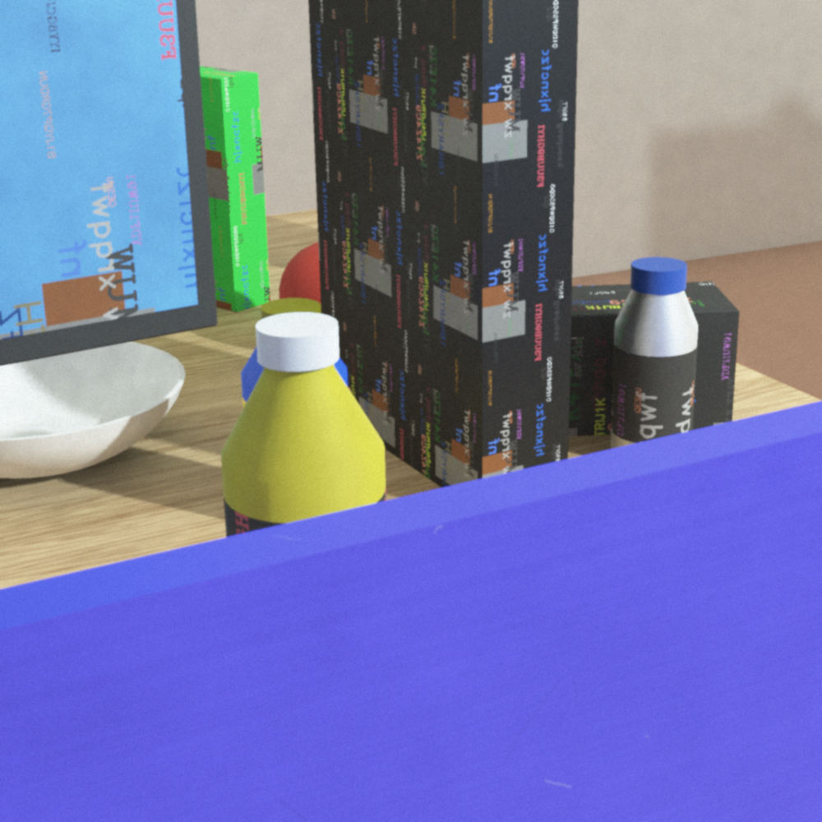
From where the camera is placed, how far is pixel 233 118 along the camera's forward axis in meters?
1.054

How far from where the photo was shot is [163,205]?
2.046ft

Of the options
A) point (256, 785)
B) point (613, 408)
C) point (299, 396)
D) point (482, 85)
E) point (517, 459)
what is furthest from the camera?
point (613, 408)

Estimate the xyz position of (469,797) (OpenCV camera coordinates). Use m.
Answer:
(0.017, 0.110, 0.414)

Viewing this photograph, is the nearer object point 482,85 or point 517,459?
point 482,85

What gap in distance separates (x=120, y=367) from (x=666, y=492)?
0.552 m

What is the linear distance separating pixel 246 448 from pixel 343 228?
1.079ft

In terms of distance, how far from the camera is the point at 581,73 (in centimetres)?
406.8

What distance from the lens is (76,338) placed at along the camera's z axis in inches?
24.46

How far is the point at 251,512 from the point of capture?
0.529 meters

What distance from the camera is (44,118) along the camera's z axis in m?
0.586

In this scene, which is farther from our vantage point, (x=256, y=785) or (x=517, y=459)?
(x=517, y=459)

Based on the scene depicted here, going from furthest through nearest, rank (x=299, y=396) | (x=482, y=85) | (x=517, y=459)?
(x=517, y=459) > (x=482, y=85) > (x=299, y=396)

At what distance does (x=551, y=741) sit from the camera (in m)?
0.422

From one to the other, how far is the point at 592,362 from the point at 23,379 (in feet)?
1.155

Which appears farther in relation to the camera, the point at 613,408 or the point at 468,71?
the point at 613,408

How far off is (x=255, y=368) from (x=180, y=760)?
0.374m

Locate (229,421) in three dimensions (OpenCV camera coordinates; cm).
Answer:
(-11.1, 0.6, 88.9)

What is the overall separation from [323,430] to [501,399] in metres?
0.228

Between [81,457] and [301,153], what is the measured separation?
3093 mm

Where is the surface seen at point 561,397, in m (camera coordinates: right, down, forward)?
(0.078, -0.007, 0.756)

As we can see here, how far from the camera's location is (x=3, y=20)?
0.566 meters

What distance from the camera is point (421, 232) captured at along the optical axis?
0.753 meters
